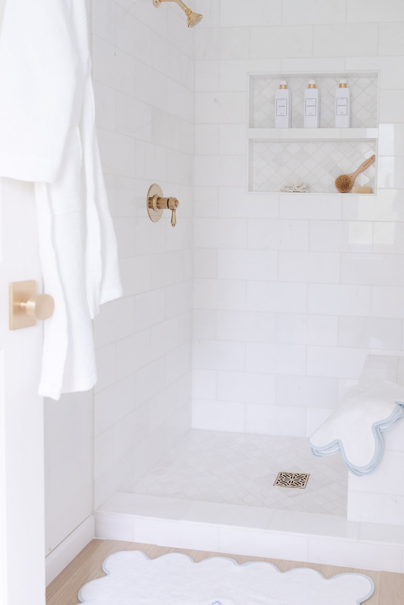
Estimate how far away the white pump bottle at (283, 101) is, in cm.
354.9
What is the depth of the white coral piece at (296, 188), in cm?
358.2
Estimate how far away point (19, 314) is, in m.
1.18
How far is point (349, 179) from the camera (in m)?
3.52
